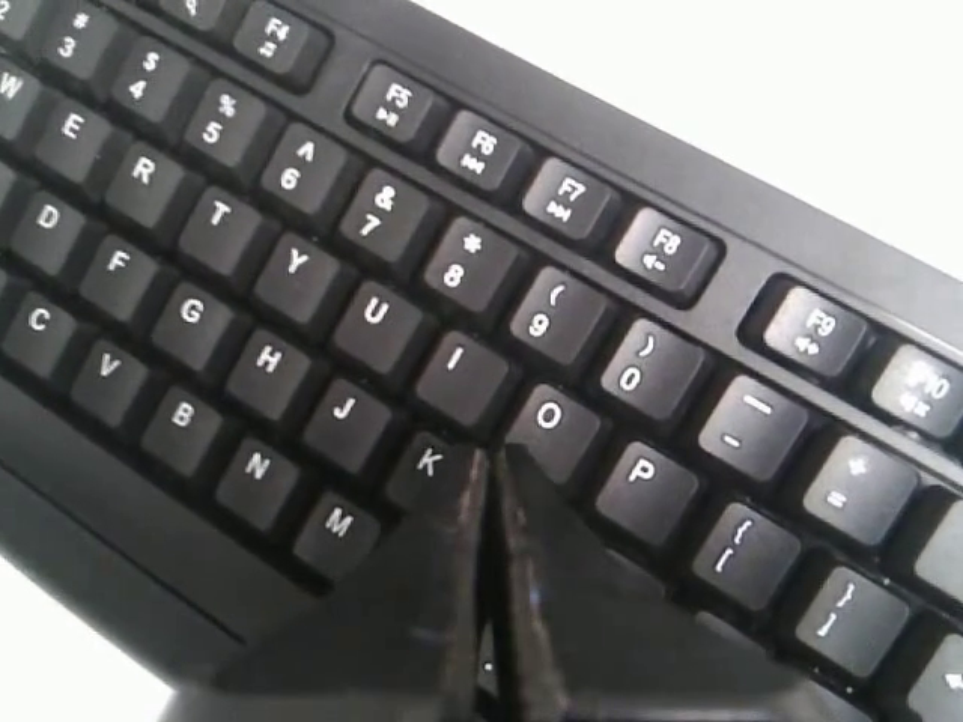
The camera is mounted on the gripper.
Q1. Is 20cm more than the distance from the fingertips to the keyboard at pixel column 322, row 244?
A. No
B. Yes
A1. B.

